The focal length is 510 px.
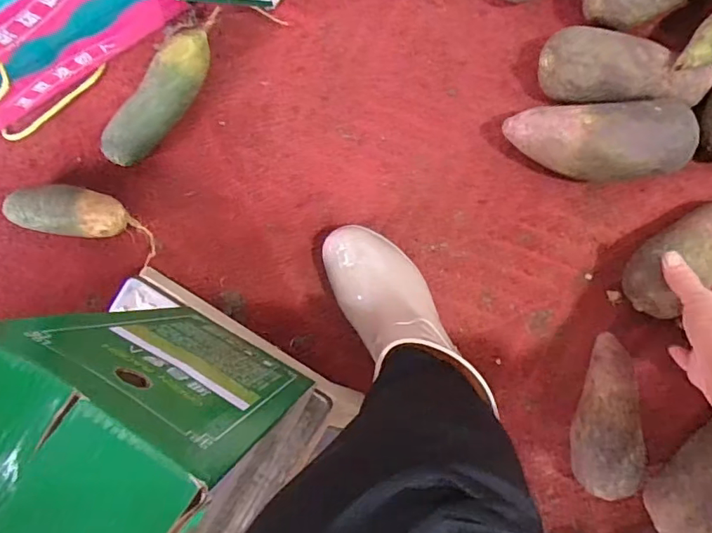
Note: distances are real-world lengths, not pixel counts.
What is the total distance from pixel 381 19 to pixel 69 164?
1.345ft

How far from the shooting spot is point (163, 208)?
23.30 inches

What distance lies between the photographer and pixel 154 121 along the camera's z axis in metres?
0.576

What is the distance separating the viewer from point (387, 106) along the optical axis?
1.914 ft

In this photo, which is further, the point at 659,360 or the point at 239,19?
the point at 239,19

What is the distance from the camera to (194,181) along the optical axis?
1.958 feet

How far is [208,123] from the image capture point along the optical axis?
59.4cm

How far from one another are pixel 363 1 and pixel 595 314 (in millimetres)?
439

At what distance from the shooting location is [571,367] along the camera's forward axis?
21.87 inches

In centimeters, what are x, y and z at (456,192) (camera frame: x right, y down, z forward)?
(11.3, -8.3, 57.5)

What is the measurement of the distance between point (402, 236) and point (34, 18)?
1.419ft

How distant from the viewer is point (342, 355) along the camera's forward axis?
567 millimetres

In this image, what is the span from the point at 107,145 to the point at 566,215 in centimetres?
51.2

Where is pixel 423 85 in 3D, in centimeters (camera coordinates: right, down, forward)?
(7.8, -20.7, 58.5)

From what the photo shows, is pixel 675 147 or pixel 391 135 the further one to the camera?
pixel 391 135

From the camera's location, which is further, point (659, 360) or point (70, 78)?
point (70, 78)

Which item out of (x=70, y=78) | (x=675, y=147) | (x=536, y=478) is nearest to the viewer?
(x=675, y=147)

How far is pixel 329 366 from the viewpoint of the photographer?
22.27 inches

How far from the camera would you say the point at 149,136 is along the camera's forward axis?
0.577m

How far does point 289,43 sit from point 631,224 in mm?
432

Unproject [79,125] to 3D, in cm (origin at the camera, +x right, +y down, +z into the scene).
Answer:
(-33.2, -17.0, 61.3)

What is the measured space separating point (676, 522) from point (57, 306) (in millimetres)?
674

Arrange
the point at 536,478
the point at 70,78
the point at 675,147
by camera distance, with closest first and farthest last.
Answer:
the point at 675,147 → the point at 536,478 → the point at 70,78
